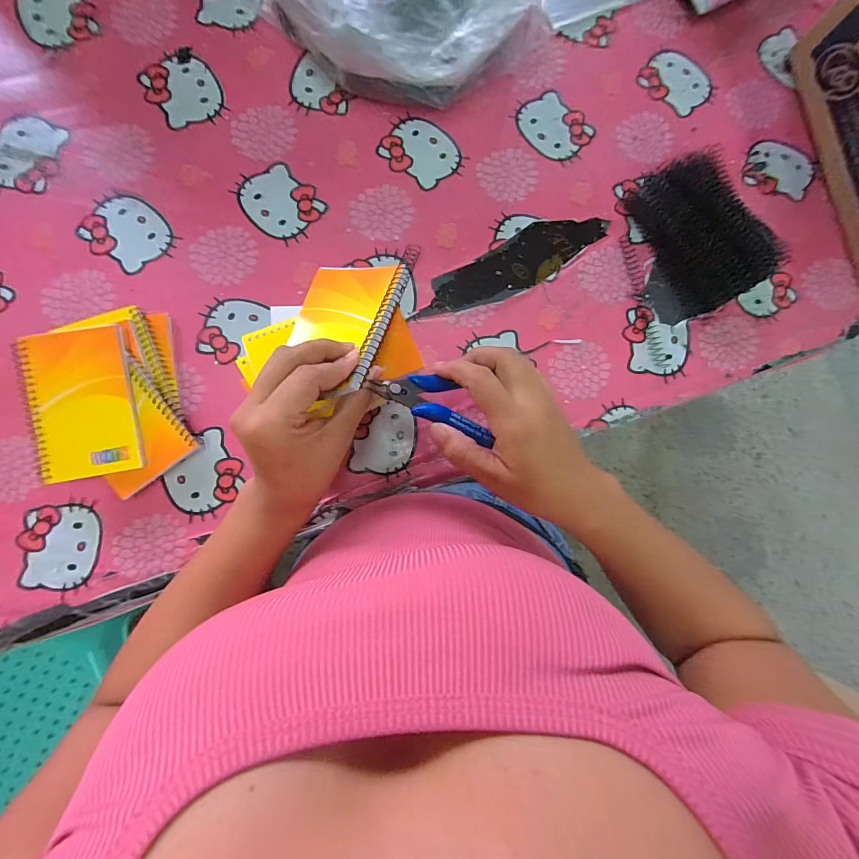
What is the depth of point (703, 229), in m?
0.414
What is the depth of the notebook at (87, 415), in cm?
34.8
